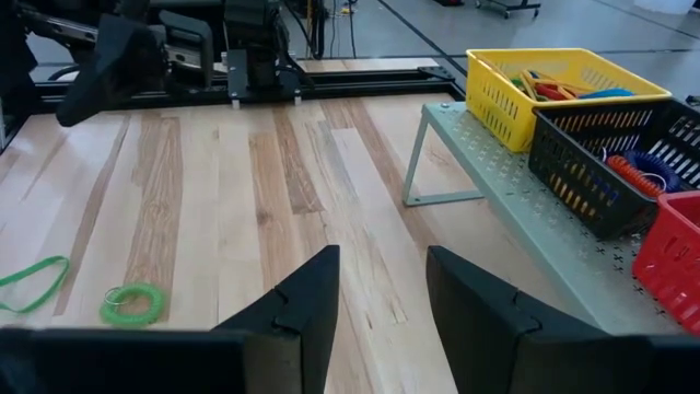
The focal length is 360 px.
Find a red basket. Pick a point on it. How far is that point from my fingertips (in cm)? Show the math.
Where the fingertips would meet: pixel (385, 259), depth ≈ 10.9 cm
Red basket: pixel (667, 263), depth ≈ 20.4 cm
Forward = object depth − fingertip depth = 20.4 − 10.9 = 9.5 cm
Right of the fingertips ≈ 17.4 cm
Down from the fingertips ≈ 1.9 cm
Total distance = √(forward² + right² + down²) = √(9.5² + 17.4² + 1.9²) = 19.9 cm
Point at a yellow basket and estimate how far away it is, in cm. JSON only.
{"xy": [501, 105], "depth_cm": 32.1}
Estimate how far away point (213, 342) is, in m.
0.035
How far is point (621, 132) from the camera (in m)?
0.320
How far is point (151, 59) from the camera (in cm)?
26.1
